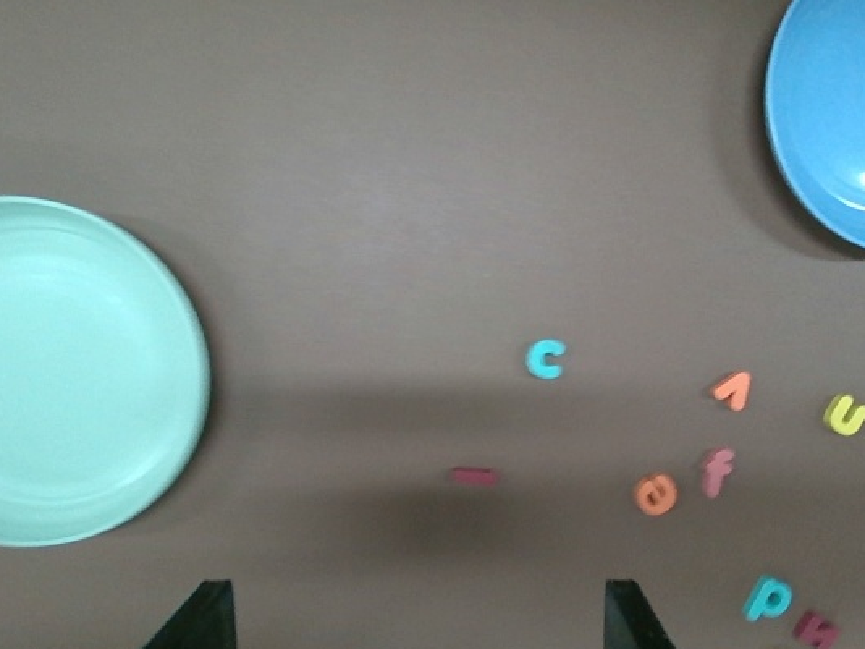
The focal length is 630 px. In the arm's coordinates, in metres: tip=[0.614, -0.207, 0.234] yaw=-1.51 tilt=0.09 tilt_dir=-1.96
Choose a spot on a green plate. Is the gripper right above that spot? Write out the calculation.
Green plate: at (76, 377)
Where the gripper would land: (413, 407)
Gap right in the image ~ -0.201 m
Gap up in the image ~ 0.025 m
Image right, in the arm's axes = (cos(yaw), sin(yaw)) = (cos(-1.51), sin(-1.51)) = (0.061, -0.998)
Image up, in the arm's axes = (-sin(yaw), cos(yaw)) = (0.998, 0.061)
Move = gap right * image right + gap up * image up = -0.201 * (0.061, -0.998) + 0.025 * (0.998, 0.061) = (0.013, 0.202) m
New position = tip + move = (0.614, -0.207) + (0.013, 0.202) = (0.627, -0.005) m
Length of the move = sqrt(0.013**2 + 0.202**2) = 0.202 m
Lined up (within 0.02 m)? 0.202 >= 0.02, so no
